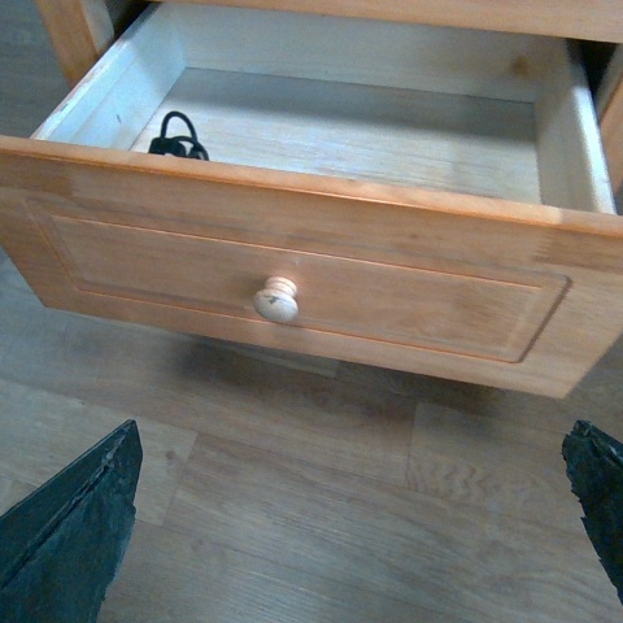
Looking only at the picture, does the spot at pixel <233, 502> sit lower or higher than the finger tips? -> Lower.
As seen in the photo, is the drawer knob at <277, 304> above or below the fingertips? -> Above.
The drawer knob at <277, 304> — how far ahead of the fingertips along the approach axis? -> About 17.2cm.
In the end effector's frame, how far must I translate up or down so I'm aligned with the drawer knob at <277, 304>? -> 6.5cm down.
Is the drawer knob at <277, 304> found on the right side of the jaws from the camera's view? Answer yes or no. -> No.
